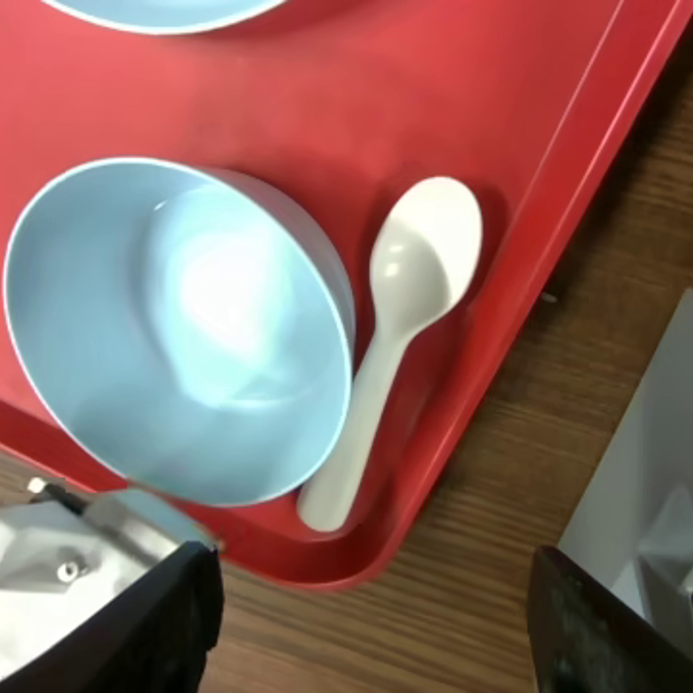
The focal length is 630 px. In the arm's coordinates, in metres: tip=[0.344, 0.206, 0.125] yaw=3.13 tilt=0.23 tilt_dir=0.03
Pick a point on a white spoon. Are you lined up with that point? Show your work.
White spoon: pixel (426, 247)
Spot straight below the gripper: (455, 299)
Offset right in the picture: about -0.009 m
Offset up in the picture: about 0.017 m
Picture right, in the arm's axes = (cos(yaw), sin(yaw)) = (cos(3.13), sin(3.13)) = (-1.000, 0.012)
Picture up, in the arm's axes = (-sin(yaw), cos(yaw)) = (-0.012, -1.000)
Move = offset right * picture right + offset up * picture up = -0.009 * (-1.000, 0.012) + 0.017 * (-0.012, -1.000) = (0.009, -0.017) m
Target = tip + move = (0.344, 0.206) + (0.009, -0.017) = (0.353, 0.189) m
Distance to move = sqrt(0.009^2 + (-0.017)^2) = 0.019 m
Lined up (within 0.02 m)? 0.019 < 0.02, so yes
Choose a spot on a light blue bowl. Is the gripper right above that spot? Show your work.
Light blue bowl: pixel (183, 314)
Spot straight below the gripper: (455, 299)
Offset right in the picture: about -0.103 m
Offset up in the picture: about -0.018 m
Picture right, in the arm's axes = (cos(yaw), sin(yaw)) = (cos(3.13), sin(3.13)) = (-1.000, 0.012)
Picture up, in the arm's axes = (-sin(yaw), cos(yaw)) = (-0.012, -1.000)
Move = offset right * picture right + offset up * picture up = -0.103 * (-1.000, 0.012) + (-0.018) * (-0.012, -1.000) = (0.103, 0.017) m
Target = tip + move = (0.344, 0.206) + (0.103, 0.017) = (0.447, 0.223) m
Distance to move = sqrt(0.103^2 + 0.017^2) = 0.104 m
Lined up (within 0.02 m)? 0.104 >= 0.02, so no
